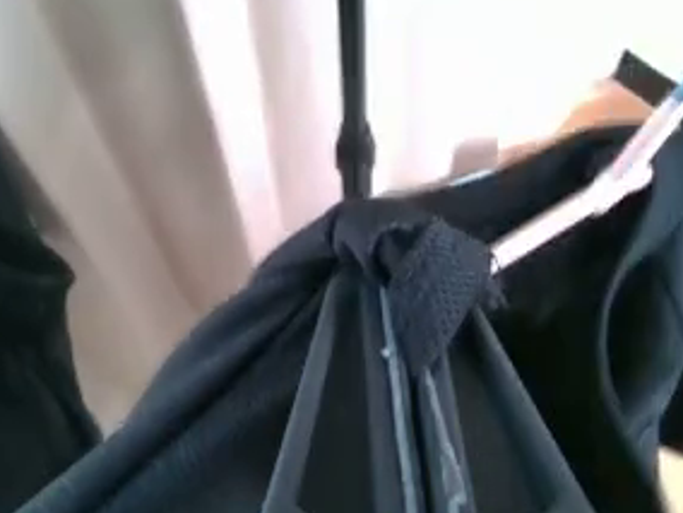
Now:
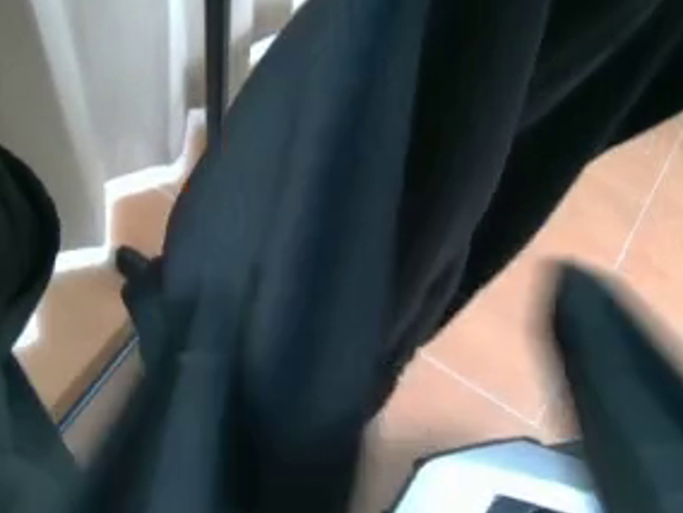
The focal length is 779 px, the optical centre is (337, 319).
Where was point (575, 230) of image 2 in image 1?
out of view
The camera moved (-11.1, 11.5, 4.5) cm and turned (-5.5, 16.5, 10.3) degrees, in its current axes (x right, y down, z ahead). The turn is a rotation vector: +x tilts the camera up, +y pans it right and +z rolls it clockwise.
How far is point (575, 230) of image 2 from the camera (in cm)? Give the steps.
In image 1: out of view, so can't triangulate
Depth by eye ~ 154.0 cm
